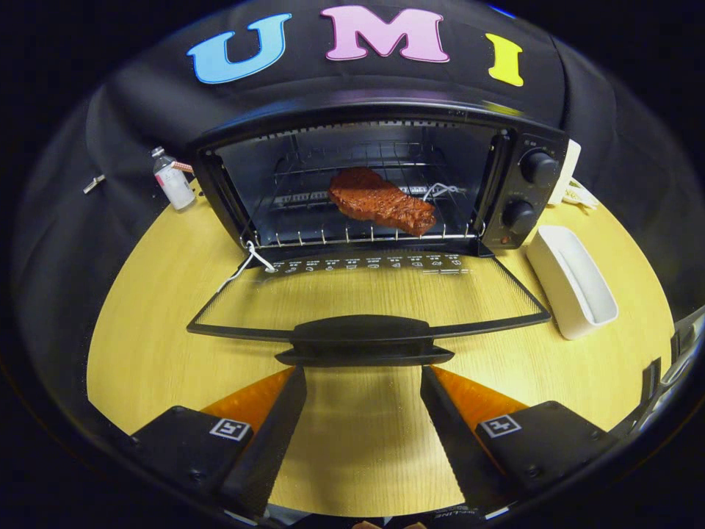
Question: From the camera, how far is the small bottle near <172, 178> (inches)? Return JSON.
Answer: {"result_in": 14.0}

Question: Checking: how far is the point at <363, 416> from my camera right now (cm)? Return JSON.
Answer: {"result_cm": 15.6}

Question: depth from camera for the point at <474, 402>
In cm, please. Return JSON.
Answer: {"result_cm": 8.3}

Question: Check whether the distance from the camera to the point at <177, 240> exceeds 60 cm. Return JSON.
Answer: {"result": false}

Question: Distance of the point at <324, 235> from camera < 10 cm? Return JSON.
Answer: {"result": false}

